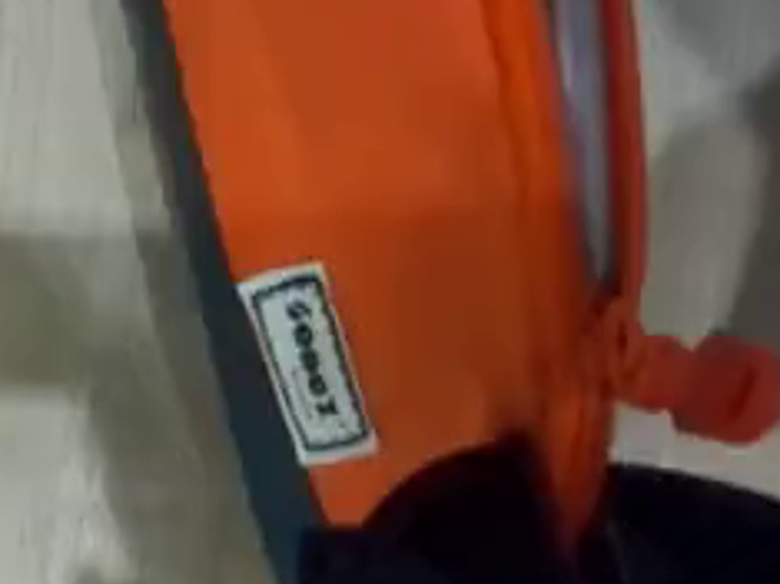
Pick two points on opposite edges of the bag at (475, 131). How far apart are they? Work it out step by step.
Actual span ~ 7.3 cm
Opposite edges: (214, 214), (639, 80)
Span in the image = sqrt((639 - 214)**2 + (214 - 80)**2) = 446 px
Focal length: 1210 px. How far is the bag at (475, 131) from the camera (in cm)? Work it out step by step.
Depth = focal length * actual span / span in the image = 1210 * 7.3 / 446 = 19.8 cm
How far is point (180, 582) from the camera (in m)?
0.270
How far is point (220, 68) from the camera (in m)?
0.207
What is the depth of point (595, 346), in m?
0.183
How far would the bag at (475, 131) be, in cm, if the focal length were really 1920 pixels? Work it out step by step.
Depth = focal length * actual span / span in the image = 1920 * 7.3 / 446 = 31.4 cm
